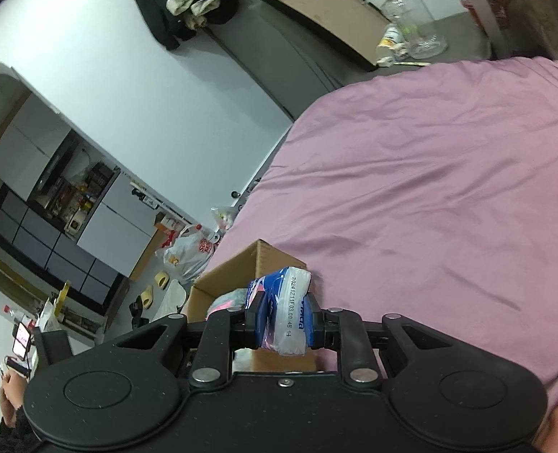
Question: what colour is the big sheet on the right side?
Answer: The sheet is pink.

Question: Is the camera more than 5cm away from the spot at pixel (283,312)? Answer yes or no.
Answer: Yes

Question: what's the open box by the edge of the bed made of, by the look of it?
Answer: Brown cardboard

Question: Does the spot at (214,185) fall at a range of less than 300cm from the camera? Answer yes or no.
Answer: Yes

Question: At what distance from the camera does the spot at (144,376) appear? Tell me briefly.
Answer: The spot at (144,376) sits about 5.1cm away.

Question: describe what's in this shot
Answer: A black gripper holds a blue and white packet near an open box beside a large sheet-covered surface, with a cluttered room tilted in the background.

